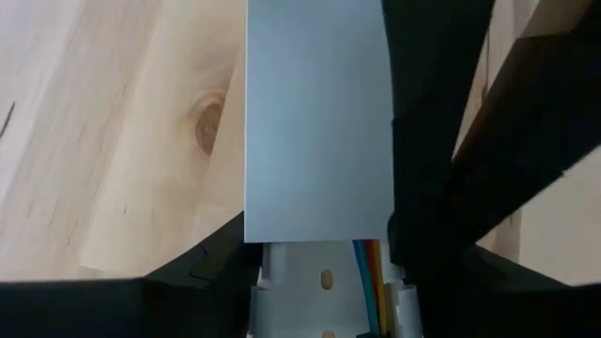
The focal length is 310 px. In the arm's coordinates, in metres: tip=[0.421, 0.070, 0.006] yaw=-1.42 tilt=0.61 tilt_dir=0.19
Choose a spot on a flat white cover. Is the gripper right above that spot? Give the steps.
Flat white cover: at (319, 123)
Spot straight below the gripper: (331, 224)
Offset right in the image ≈ -0.004 m
Offset up in the image ≈ 0.024 m
Image right, in the arm's axes = (cos(yaw), sin(yaw)) = (cos(-1.42), sin(-1.42)) = (0.150, -0.989)
Image up, in the arm's axes = (-sin(yaw), cos(yaw)) = (0.989, 0.150)
Move = offset right × image right + offset up × image up = -0.004 × (0.150, -0.989) + 0.024 × (0.989, 0.150) = (0.023, 0.008) m
New position = tip + move = (0.421, 0.070) + (0.023, 0.008) = (0.444, 0.078) m
Distance to move = √(0.023² + 0.008²) = 0.024 m
Lined up (within 0.02 m)? 0.024 ≥ 0.02, so no
